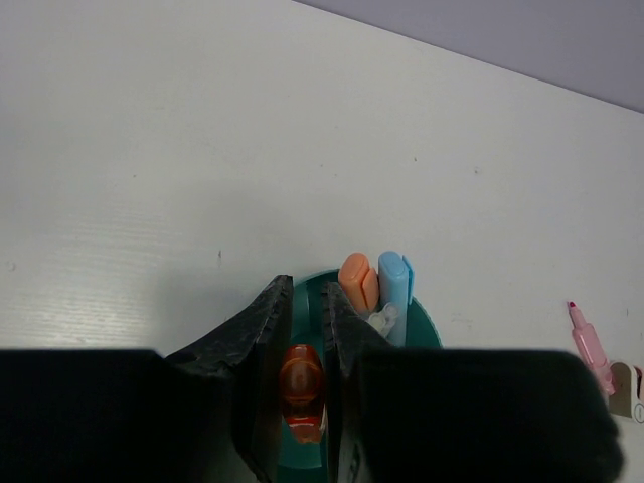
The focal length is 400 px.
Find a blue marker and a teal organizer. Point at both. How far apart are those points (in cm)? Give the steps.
Blue marker: pixel (394, 267), depth ≈ 23.6 cm
Teal organizer: pixel (303, 462), depth ≈ 28.5 cm
Difference in the image plane ≈ 15.6 cm
Depth difference = 28.5 - 23.6 = 4.9 cm
Distance = sqrt(difference in the image plane^2 + depth difference^2) = sqrt(15.6^2 + 4.9^2) = 16.4 cm
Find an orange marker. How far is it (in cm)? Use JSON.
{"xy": [356, 277], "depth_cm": 23.0}
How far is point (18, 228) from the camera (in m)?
0.276
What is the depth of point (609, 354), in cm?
47.2
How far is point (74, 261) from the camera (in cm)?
28.5
